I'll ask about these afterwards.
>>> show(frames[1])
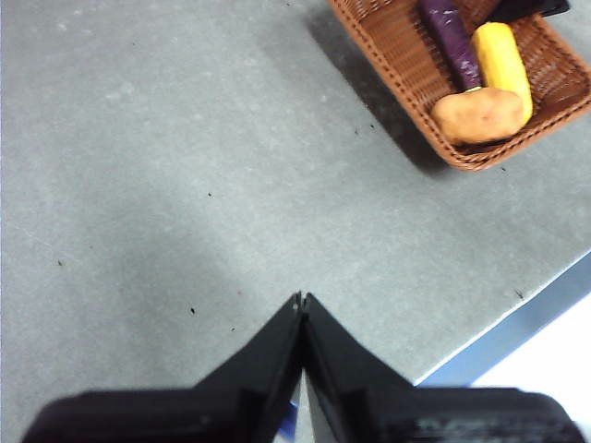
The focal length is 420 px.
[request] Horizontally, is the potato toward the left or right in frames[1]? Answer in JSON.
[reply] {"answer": "right"}
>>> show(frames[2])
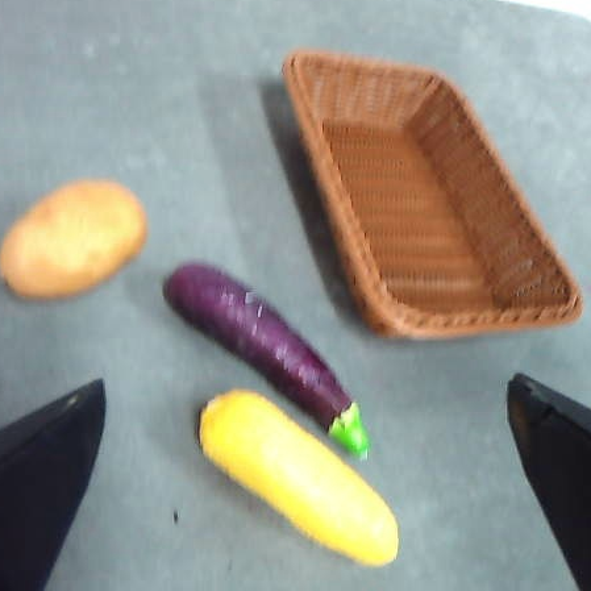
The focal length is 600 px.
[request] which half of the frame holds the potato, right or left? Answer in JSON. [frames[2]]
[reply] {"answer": "left"}
